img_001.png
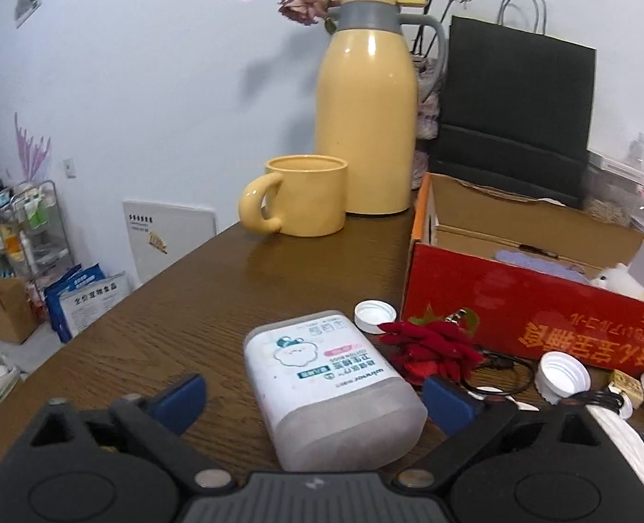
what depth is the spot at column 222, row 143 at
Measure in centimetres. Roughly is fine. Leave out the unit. 82
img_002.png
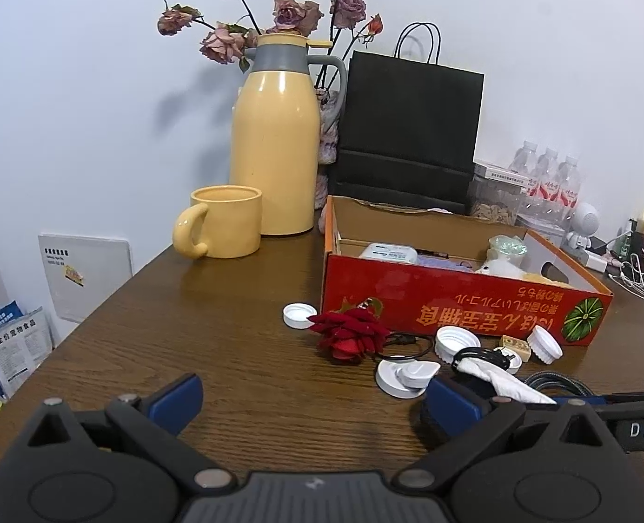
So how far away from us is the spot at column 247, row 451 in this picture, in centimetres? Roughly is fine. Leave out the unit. 18
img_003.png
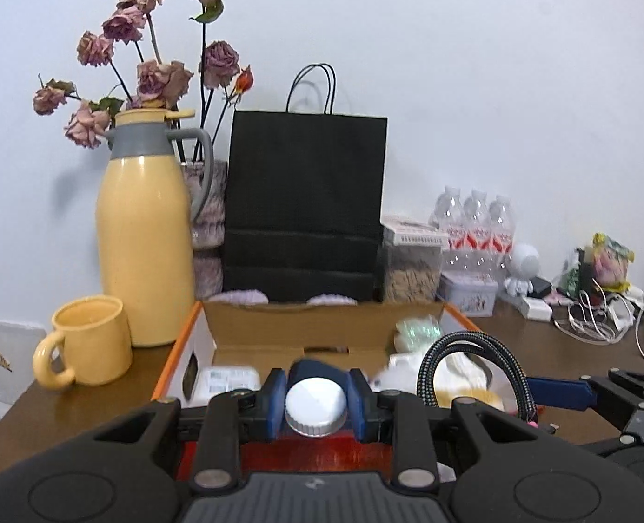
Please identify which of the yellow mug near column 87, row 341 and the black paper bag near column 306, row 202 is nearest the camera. yellow mug
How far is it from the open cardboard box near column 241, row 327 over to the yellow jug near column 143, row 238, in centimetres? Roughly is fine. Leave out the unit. 17
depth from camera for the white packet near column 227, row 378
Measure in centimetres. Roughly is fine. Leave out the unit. 30
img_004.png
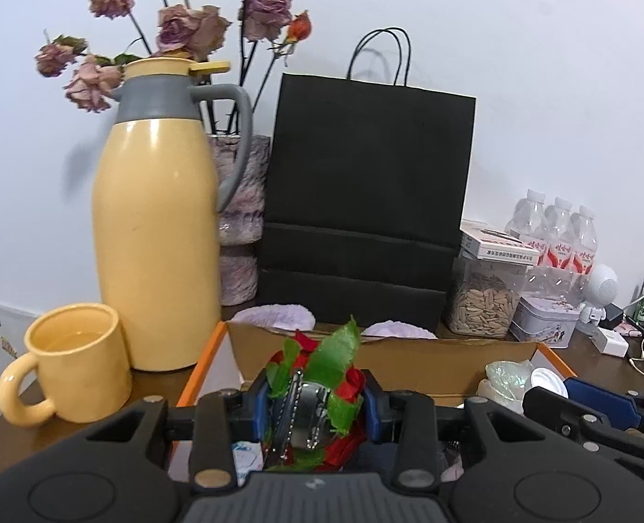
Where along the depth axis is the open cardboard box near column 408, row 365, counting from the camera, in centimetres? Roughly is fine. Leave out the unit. 31
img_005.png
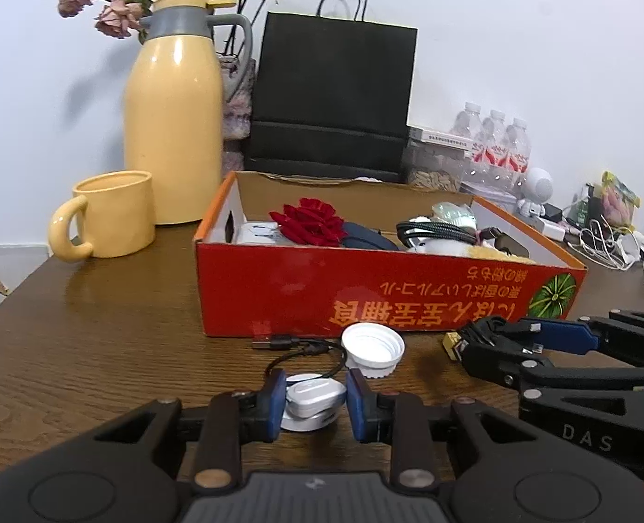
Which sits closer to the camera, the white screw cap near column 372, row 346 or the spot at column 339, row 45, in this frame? white screw cap near column 372, row 346
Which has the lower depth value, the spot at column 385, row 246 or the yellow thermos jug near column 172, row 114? spot at column 385, row 246
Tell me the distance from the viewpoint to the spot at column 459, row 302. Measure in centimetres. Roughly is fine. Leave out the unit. 24
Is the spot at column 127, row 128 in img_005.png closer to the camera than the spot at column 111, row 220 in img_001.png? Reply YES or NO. YES
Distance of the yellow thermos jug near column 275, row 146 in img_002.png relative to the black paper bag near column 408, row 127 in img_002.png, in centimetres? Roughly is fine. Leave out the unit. 27
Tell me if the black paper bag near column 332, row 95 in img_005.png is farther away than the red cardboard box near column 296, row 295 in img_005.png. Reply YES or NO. YES
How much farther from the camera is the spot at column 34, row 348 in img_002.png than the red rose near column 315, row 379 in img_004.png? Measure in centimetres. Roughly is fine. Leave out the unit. 82
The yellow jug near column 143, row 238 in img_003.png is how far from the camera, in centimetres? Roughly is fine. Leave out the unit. 39
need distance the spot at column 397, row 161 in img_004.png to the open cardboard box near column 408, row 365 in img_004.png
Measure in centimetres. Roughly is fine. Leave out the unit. 25
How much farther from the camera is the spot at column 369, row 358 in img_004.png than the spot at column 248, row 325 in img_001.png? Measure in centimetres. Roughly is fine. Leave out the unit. 6
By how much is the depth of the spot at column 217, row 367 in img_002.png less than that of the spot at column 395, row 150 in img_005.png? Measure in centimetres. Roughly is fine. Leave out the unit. 31
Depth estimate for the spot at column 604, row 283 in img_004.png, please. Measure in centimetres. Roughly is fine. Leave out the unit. 48
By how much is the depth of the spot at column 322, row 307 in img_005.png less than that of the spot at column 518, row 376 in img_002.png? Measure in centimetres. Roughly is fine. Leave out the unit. 3
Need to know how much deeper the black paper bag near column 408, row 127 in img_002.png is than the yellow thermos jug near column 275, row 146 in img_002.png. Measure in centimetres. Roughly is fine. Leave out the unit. 13
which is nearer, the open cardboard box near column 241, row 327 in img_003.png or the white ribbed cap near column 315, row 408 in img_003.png white ribbed cap
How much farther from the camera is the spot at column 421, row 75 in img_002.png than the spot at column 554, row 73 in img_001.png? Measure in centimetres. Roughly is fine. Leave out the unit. 16
